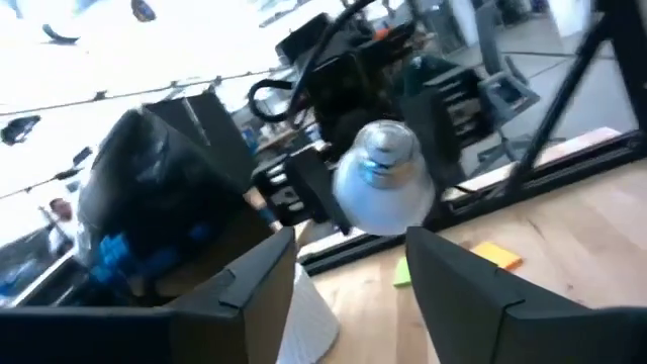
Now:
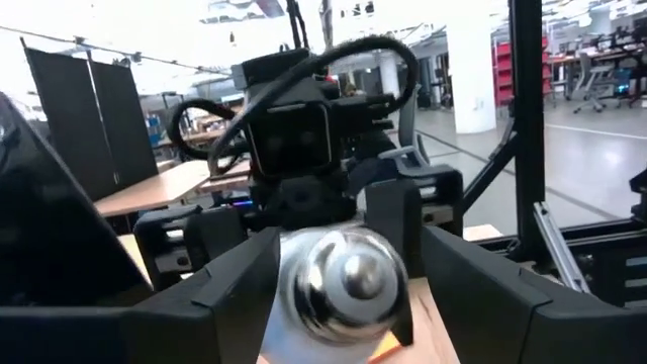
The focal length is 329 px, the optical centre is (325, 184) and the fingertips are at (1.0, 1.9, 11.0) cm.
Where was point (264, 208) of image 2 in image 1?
[332, 143]
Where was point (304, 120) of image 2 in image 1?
[341, 69]
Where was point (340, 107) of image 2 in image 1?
[364, 50]
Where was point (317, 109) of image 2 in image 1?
[348, 57]
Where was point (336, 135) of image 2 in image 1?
[370, 73]
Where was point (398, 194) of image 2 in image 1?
[425, 101]
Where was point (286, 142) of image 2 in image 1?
[333, 89]
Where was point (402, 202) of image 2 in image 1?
[429, 106]
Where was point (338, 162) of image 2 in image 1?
[377, 92]
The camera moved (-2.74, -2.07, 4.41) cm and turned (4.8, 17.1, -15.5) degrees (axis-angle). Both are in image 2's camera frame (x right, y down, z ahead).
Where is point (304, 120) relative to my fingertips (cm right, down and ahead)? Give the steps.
In image 1: (341, 69)
Lens distortion: small
Corrected for the turn = (341, 69) rotated by (-4.8, -17.1, 15.5) degrees = (270, 92)
Shift in x = 270 - 304 = -34 px
Pixels from centre = 270 - 325 = -55 px
Depth = (focal length · move right - pixels from centre · move ahead) / shift = (329 · (-2.74) - (-55) · 4.41) / (-34) = (-901.46 - (-242.55)) / (-34) = -658.91 / (-34) = 19.4 cm
Right of the camera = (x - centre x) · depth / focal length = (304 - 325) · 19.4 / 329 = -1.2 cm
Down from the camera = (y - centre y) · depth / focal length = (120 - 184) · 19.4 / 329 = -3.8 cm
Offset = (right, down, depth) - fingertips = (-1.2, -3.8, 19.4) - (1.0, 1.9, 11.0) = (-2.2, -5.7, 8.4) cm
Between the fingers? no
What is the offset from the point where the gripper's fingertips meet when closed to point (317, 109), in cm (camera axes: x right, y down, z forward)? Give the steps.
In image 1: (348, 57)
Lens distortion: small
Corrected for the turn = (348, 57) rotated by (-4.8, -17.1, 15.5) degrees = (280, 84)
Shift in x = 280 - 317 = -37 px
Pixels from centre = 280 - 325 = -45 px
Depth = (focal length · move right - pixels from centre · move ahead) / shift = (329 · (-2.74) - (-45) · 4.41) / (-37) = (-901.46 - (-198.45)) / (-37) = -703.01 / (-37) = 19.0 cm
Right of the camera = (x - centre x) · depth / focal length = (317 - 325) · 19.0 / 329 = -0.5 cm
Down from the camera = (y - centre y) · depth / focal length = (109 - 184) · 19.0 / 329 = -4.3 cm
Offset = (right, down, depth) - fingertips = (-0.5, -4.3, 19.0) - (1.0, 1.9, 11.0) = (-1.5, -6.2, 8.0) cm
Between the fingers? no
